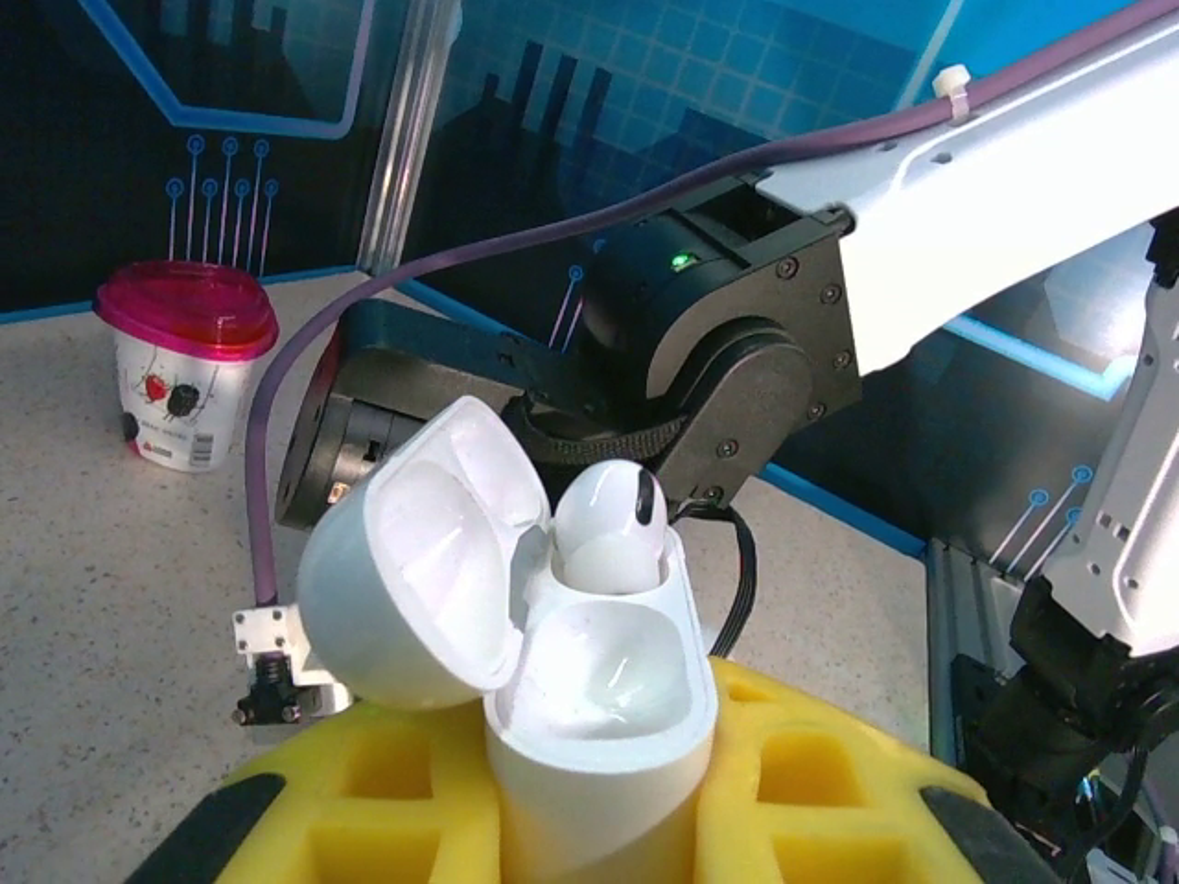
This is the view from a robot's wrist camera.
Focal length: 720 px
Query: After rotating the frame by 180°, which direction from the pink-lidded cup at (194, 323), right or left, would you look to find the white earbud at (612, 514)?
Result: left
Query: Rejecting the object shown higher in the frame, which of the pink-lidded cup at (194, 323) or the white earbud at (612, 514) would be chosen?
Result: the white earbud
